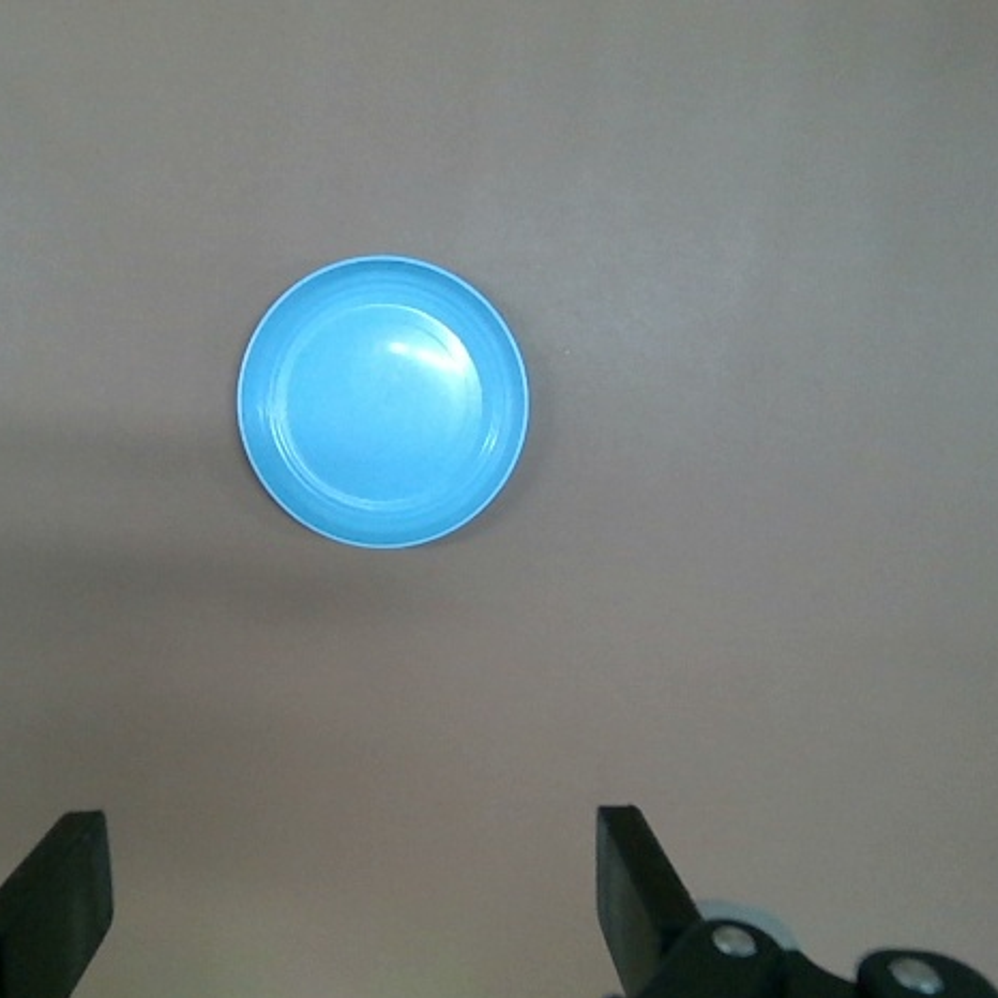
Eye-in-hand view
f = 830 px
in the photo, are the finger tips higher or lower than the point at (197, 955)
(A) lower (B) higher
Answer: B
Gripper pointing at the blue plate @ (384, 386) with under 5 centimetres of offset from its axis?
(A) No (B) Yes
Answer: A
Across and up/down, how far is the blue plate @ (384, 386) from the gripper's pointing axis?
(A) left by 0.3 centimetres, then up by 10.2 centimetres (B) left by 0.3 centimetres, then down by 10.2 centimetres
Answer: A
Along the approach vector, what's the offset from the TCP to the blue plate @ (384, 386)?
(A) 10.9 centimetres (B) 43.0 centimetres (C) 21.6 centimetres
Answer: B
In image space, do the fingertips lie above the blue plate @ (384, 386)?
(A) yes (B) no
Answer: B
